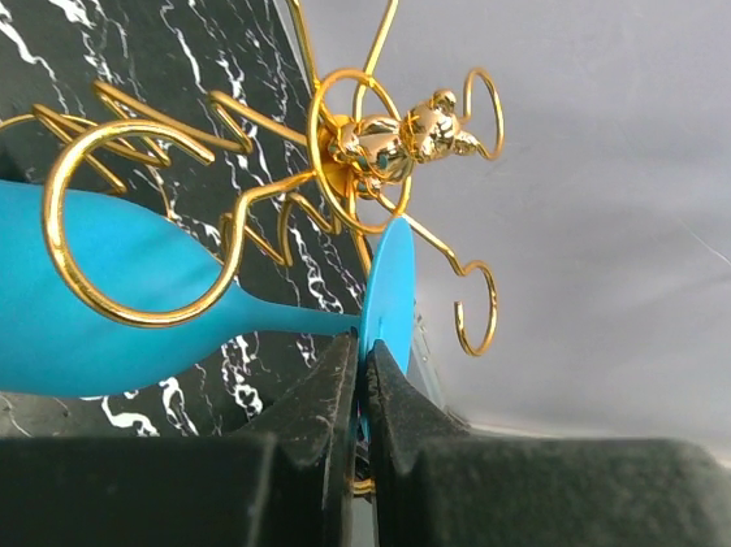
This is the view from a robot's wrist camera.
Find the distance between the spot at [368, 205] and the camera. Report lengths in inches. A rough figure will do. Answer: Approximately 27 in.
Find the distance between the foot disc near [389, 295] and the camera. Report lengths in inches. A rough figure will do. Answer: Approximately 6 in.
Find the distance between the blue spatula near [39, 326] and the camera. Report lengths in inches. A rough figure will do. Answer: Approximately 6 in.
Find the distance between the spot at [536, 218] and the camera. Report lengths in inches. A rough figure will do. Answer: Approximately 23 in.
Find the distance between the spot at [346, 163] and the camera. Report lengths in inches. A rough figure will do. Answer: Approximately 8 in.
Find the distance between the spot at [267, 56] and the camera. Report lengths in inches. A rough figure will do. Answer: Approximately 22 in.
